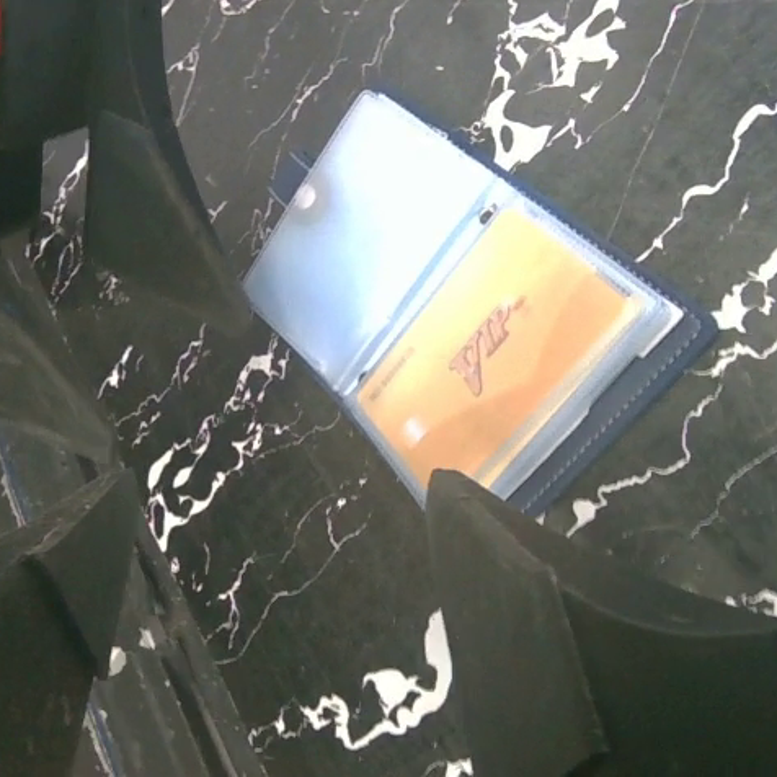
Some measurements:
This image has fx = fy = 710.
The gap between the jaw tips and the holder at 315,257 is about 0.142 meters.
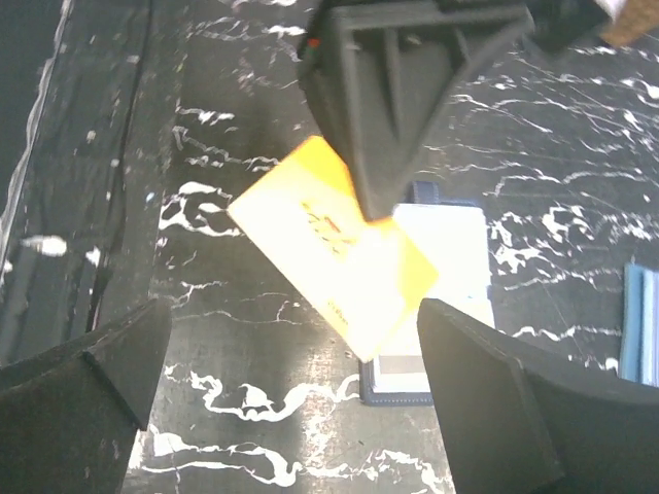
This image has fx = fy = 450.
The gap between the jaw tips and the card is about 0.045 meters.
